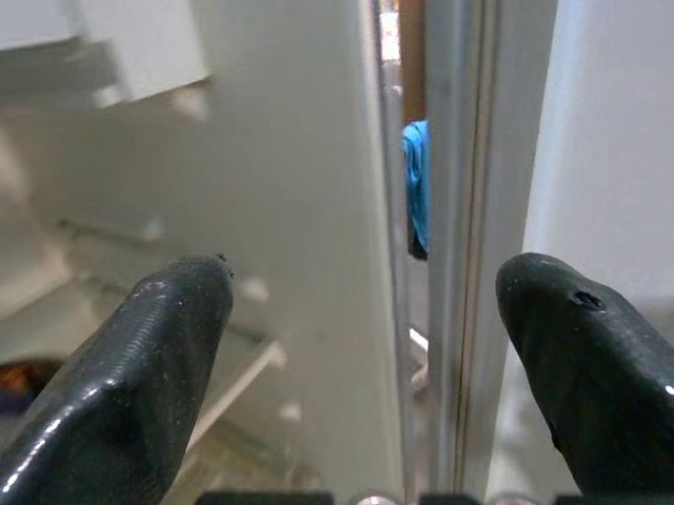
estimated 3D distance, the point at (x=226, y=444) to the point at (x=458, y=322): 27.3 cm
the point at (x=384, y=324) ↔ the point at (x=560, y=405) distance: 15.8 cm
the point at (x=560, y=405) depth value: 7.7 cm
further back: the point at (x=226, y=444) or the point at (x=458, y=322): the point at (x=226, y=444)
